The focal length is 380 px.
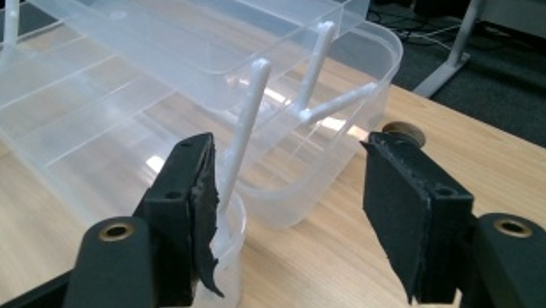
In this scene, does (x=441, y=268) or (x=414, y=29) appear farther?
(x=414, y=29)

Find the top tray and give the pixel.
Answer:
[187, 11]

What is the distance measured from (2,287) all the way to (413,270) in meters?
0.348

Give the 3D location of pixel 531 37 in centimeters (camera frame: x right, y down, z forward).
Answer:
(120.9, -54.6, 180.0)

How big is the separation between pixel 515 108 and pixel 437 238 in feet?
5.688

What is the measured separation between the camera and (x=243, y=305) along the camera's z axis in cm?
30.6

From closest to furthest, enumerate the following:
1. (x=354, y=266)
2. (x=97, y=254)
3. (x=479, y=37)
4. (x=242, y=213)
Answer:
1. (x=97, y=254)
2. (x=242, y=213)
3. (x=354, y=266)
4. (x=479, y=37)

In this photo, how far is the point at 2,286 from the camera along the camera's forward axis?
30.8cm

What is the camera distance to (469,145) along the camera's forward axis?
0.440m

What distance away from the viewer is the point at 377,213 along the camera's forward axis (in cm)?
9.4

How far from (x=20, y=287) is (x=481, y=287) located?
35.1cm

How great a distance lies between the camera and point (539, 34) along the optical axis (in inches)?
57.89

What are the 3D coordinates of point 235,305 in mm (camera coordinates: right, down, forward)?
(-30, 118, 304)

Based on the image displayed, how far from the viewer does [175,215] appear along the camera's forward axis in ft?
0.233

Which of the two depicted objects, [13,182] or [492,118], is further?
[492,118]

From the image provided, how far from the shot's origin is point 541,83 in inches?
64.82

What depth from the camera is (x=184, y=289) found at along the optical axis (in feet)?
0.251
